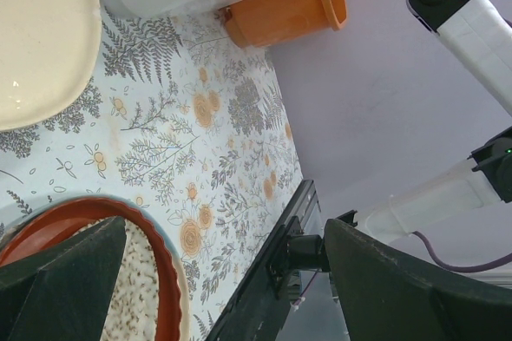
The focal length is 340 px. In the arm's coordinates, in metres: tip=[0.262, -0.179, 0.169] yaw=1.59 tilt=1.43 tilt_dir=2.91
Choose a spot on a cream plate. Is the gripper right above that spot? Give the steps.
Cream plate: pixel (29, 33)
Spot straight below the gripper: (19, 256)
Offset right in the image ≈ -0.054 m (measured in the arm's xy plane; from this camera angle, the point appears right of the landing spot)
Offset up in the image ≈ 0.119 m
Image right, in the arm's axes = (cos(yaw), sin(yaw)) = (cos(1.59), sin(1.59)) = (-0.019, 1.000)
Image up, in the arm's axes = (-sin(yaw), cos(yaw)) = (-1.000, -0.019)
Move = offset right × image right + offset up × image up = -0.054 × (-0.019, 1.000) + 0.119 × (-1.000, -0.019) = (-0.118, -0.056) m
New position = tip + move = (0.262, -0.179) + (-0.118, -0.056) = (0.144, -0.235) m
Distance to move = √((-0.118)² + (-0.056)²) = 0.131 m
Lined up (within 0.02 m)? 0.131 ≥ 0.02, so no
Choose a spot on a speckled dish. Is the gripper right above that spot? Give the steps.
Speckled dish: pixel (65, 219)
Spot straight below the gripper: (19, 256)
Offset right in the image ≈ 0.013 m
Offset up in the image ≈ 0.026 m
Image right, in the arm's axes = (cos(yaw), sin(yaw)) = (cos(1.59), sin(1.59)) = (-0.019, 1.000)
Image up, in the arm's axes = (-sin(yaw), cos(yaw)) = (-1.000, -0.019)
Move = offset right × image right + offset up × image up = 0.013 × (-0.019, 1.000) + 0.026 × (-1.000, -0.019) = (-0.026, 0.013) m
New position = tip + move = (0.262, -0.179) + (-0.026, 0.013) = (0.236, -0.166) m
Distance to move = √((-0.026)² + 0.013²) = 0.029 m
Lined up (within 0.02 m)? 0.029 ≥ 0.02, so no
